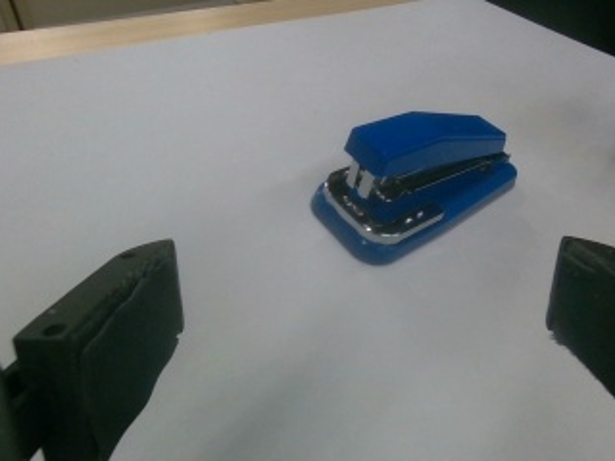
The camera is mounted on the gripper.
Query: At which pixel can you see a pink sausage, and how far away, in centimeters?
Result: This image doesn't seem to have a pink sausage in it.
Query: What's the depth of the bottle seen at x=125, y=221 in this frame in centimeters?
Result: I can't find the bottle in this picture.
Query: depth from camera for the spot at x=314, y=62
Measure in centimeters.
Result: 35.1 centimetres
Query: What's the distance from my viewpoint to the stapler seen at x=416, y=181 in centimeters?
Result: 21.5 centimetres
